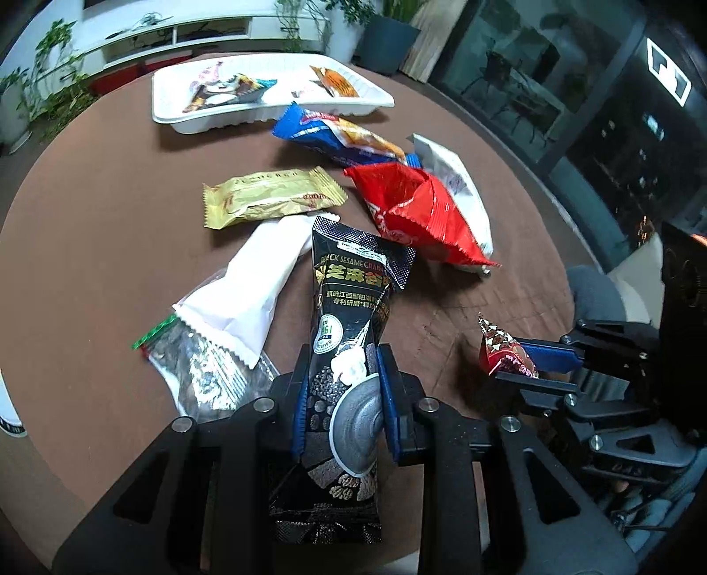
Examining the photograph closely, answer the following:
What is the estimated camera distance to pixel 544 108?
1777 mm

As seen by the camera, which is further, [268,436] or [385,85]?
[385,85]

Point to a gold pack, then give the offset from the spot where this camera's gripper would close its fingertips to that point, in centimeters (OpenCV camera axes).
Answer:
(270, 197), offset (-5.6, -10.3, 6.1)

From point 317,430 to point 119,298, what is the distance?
0.520 feet

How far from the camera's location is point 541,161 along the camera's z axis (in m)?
2.041

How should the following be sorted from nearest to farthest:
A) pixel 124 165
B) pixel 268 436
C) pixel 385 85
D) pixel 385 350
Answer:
pixel 268 436
pixel 385 350
pixel 124 165
pixel 385 85

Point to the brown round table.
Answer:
[89,186]

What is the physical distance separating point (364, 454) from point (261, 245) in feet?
0.461

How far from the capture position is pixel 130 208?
0.173 m

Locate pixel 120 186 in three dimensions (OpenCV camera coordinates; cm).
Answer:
(-21.3, -9.6, 18.0)

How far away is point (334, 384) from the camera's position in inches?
4.14

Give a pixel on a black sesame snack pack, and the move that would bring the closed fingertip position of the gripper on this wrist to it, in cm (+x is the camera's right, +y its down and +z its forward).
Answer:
(349, 354), offset (0.2, -0.6, -1.4)

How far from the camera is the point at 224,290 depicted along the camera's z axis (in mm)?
154

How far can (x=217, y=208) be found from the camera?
182mm

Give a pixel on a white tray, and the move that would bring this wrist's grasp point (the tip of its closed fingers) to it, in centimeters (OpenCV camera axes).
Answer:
(274, 113), offset (-7.8, -22.7, 11.9)

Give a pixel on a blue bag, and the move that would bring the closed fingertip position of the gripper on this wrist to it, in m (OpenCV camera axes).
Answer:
[345, 137], offset (0.000, -0.167, 0.085)

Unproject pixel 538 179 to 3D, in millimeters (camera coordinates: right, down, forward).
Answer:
(1949, -1098, 2097)

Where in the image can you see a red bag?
(420, 212)

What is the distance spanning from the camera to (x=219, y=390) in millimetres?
132

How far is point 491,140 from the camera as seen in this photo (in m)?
2.146

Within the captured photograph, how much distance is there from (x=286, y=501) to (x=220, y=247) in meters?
0.165

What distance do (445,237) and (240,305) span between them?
0.124 meters

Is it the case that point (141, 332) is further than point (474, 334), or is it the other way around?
point (474, 334)
